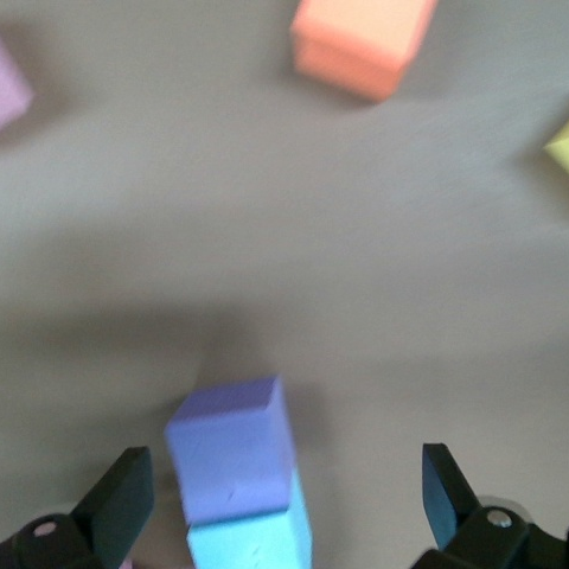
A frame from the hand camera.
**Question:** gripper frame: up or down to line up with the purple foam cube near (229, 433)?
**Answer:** Go down.

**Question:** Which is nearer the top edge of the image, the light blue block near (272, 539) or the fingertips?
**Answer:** The fingertips are nearer the top of the image than the light blue block near (272, 539).

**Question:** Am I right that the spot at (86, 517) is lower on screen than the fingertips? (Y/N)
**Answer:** Y.

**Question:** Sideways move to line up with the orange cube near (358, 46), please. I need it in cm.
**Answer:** Estimate: 3.2 centimeters to the right.

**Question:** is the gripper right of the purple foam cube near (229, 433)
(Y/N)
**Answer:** Y

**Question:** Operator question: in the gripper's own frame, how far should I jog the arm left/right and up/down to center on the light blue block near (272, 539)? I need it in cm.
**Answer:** You'd move 1.5 centimeters to the left and 9.6 centimeters down.

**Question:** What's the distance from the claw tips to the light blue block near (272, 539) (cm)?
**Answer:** Approximately 13.0 centimeters.

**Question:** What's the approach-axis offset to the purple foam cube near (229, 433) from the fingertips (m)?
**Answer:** 0.088 meters from the fingertips.

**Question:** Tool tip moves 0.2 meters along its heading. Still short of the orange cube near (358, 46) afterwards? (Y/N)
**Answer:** N

